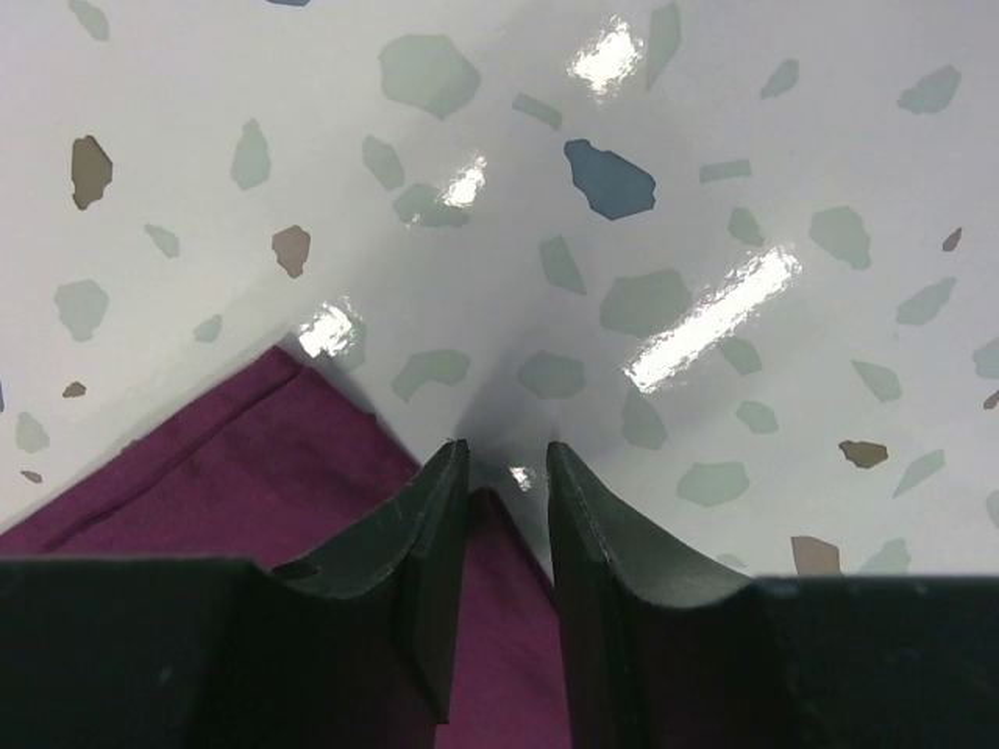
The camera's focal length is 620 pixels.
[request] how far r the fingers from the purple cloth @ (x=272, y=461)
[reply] 0.058 m
